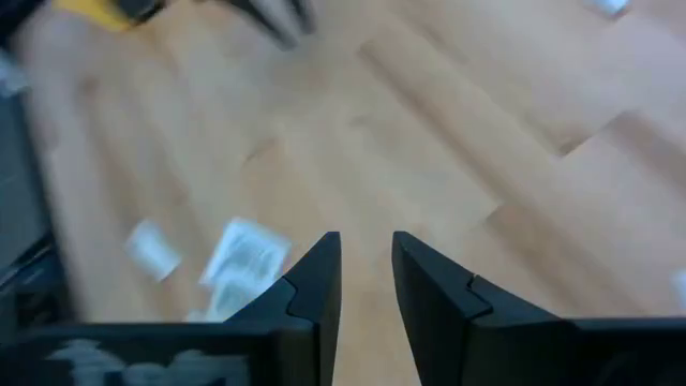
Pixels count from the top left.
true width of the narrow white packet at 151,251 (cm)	3.3
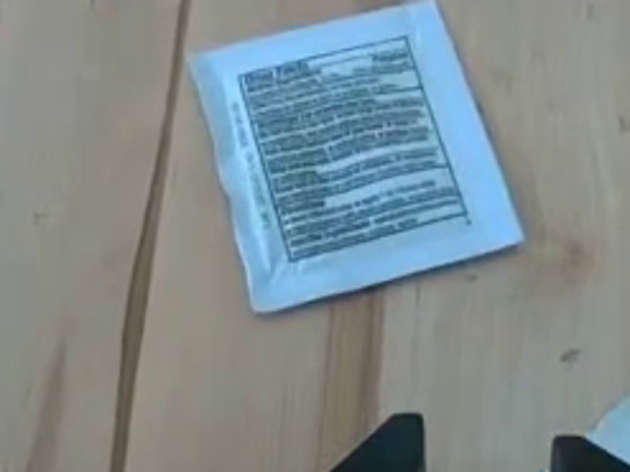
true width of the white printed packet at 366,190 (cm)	5.1
